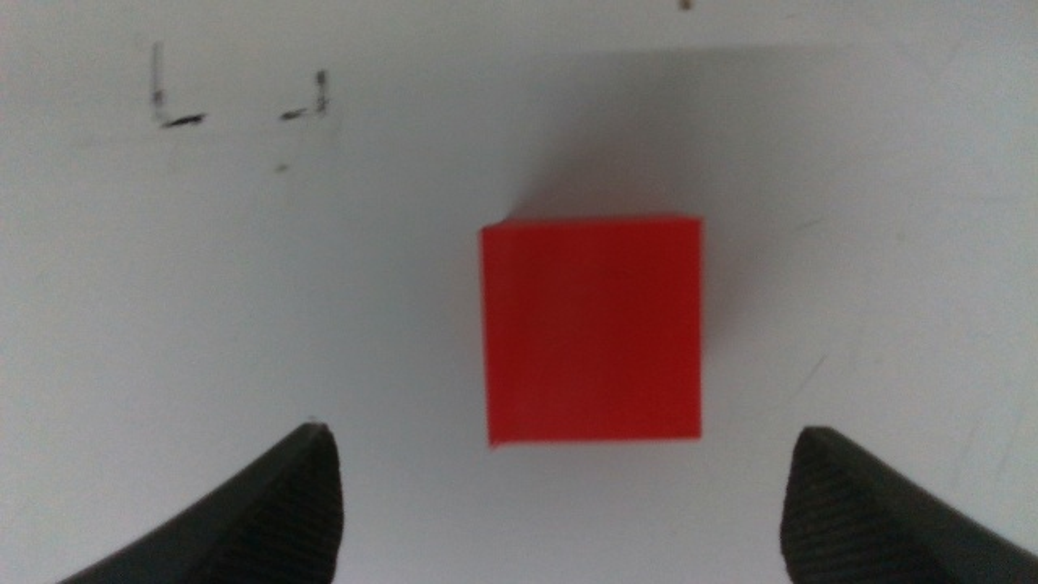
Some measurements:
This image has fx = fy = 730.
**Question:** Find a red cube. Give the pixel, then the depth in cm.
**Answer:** 596,331, 17 cm

